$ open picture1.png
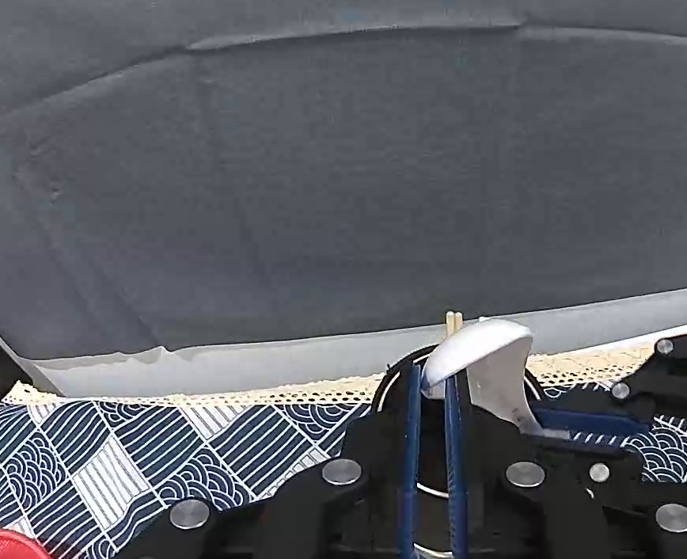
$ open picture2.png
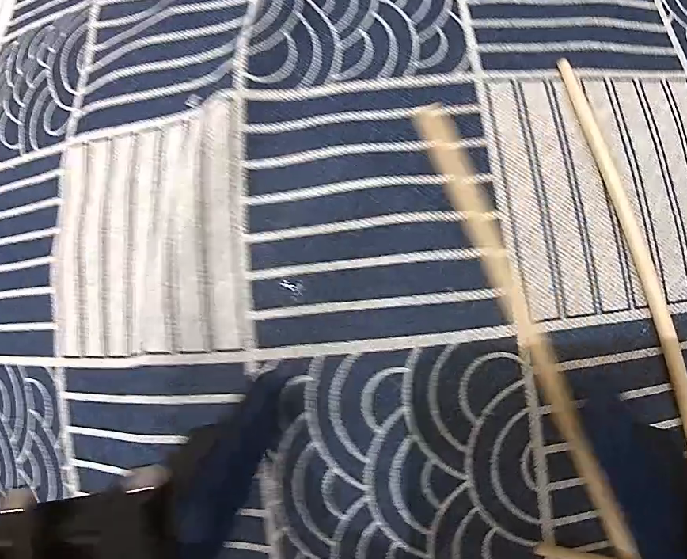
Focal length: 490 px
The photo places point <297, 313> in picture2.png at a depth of 12.8 cm.
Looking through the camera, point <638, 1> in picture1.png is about 23.7 cm away.
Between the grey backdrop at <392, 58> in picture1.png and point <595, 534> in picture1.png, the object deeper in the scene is the grey backdrop at <392, 58> in picture1.png.
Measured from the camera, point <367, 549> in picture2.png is 11.5 cm away.
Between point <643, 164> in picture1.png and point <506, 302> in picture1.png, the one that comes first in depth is point <643, 164> in picture1.png.
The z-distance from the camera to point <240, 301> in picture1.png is 44.9 cm.
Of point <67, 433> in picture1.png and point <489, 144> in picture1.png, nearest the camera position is point <489, 144> in picture1.png.
